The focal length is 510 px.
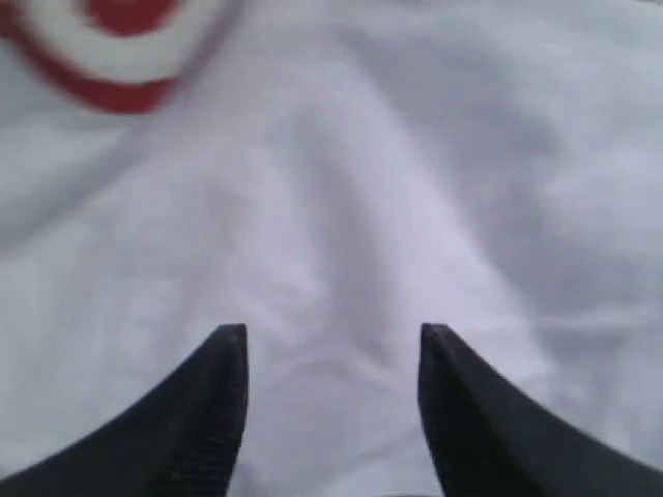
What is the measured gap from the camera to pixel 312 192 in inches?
7.54

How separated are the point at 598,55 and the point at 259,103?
12.0 cm

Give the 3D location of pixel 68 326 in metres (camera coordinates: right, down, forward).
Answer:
(-0.105, 0.041, 0.208)

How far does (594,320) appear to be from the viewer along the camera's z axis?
0.593ft

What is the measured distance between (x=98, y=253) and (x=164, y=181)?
1.56 inches

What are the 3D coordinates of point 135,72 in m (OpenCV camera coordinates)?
(-0.076, -0.060, 0.201)

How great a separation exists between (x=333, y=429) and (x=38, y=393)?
4.75 inches

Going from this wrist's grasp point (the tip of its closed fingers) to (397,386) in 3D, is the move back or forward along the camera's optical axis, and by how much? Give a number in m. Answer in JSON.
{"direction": "forward", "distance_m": 0.073}

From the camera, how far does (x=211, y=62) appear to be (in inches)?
7.72

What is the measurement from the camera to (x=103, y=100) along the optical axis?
0.20 metres

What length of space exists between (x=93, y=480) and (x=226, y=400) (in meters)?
0.04

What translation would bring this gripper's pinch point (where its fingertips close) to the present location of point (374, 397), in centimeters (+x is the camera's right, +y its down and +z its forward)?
(1.5, 3.3, 7.4)

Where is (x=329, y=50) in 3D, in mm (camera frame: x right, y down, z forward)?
(0, -65, 190)

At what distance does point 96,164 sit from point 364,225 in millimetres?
109

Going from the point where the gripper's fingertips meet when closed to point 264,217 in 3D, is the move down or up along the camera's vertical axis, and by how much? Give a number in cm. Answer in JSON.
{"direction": "up", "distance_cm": 3.5}

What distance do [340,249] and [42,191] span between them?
123 mm

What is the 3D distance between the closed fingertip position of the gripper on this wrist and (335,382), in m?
0.08

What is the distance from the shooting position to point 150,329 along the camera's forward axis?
20.5cm

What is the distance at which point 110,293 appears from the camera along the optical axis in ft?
0.68

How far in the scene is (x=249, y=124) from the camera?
0.638 ft

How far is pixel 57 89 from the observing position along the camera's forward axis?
206 millimetres

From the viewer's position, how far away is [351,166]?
0.620ft
